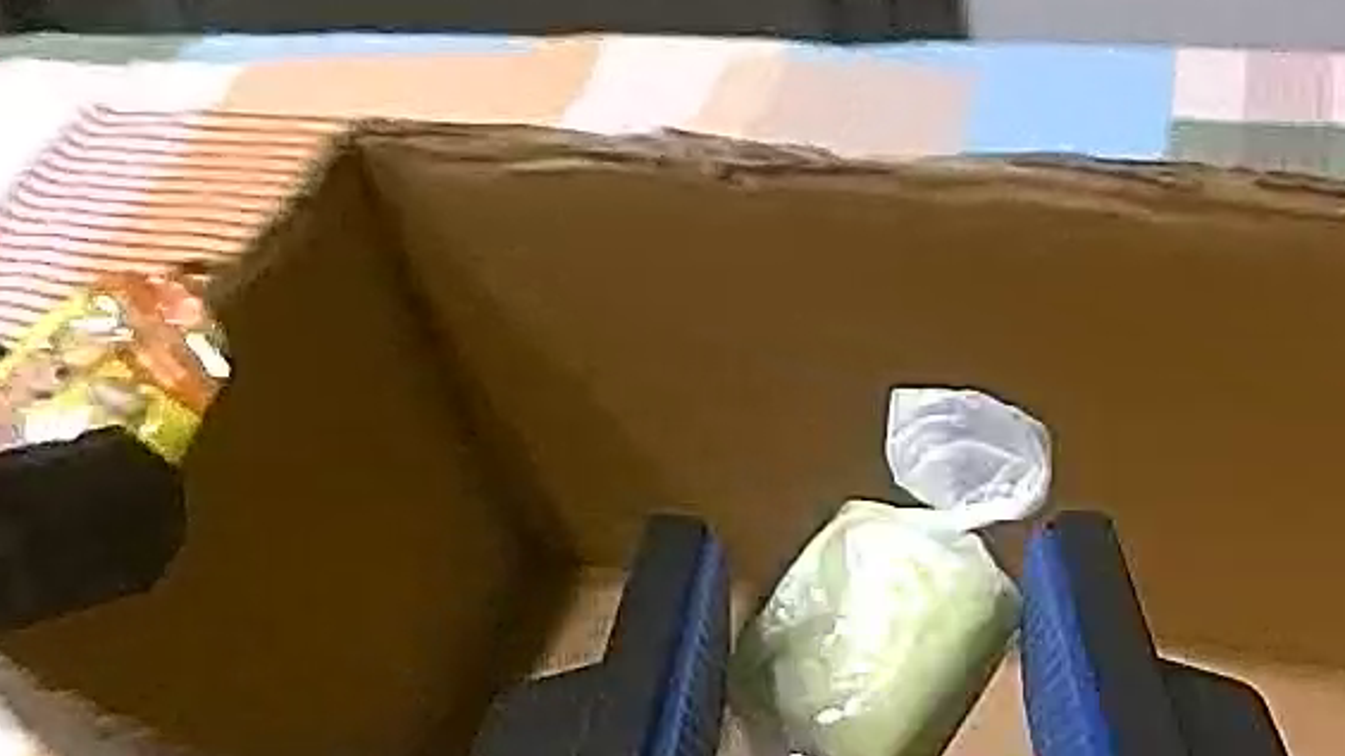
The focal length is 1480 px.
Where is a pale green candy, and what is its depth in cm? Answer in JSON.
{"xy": [874, 647], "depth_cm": 11.7}
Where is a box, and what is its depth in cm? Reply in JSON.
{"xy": [969, 284], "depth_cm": 27.3}
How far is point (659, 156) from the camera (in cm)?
28.0
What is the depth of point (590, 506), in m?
0.36
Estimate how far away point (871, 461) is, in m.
0.31
